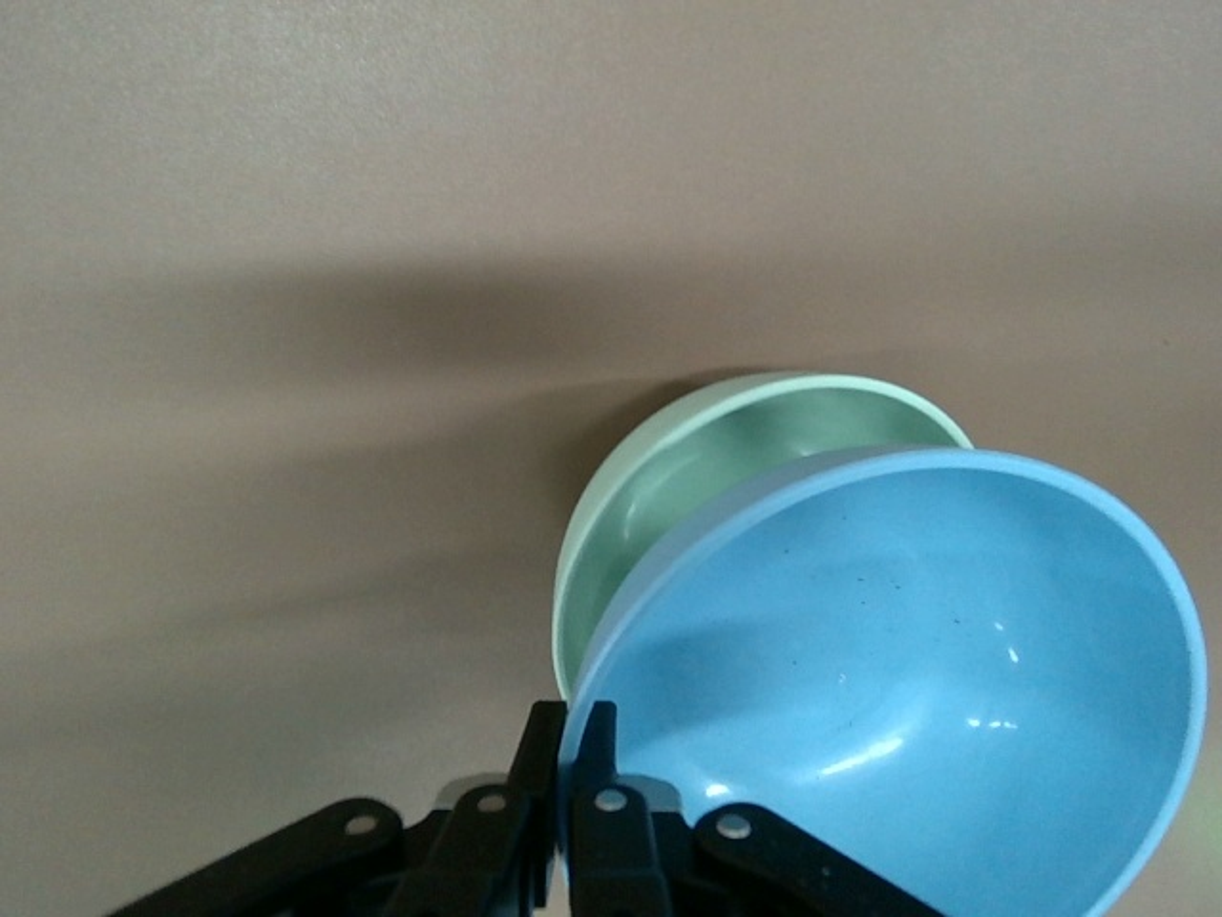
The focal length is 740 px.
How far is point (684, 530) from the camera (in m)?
0.14
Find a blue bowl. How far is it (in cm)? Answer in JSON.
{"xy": [930, 654], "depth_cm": 17.6}
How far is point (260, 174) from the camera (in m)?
0.18
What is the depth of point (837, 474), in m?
0.13
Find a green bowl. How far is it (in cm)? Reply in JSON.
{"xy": [745, 425], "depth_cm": 23.5}
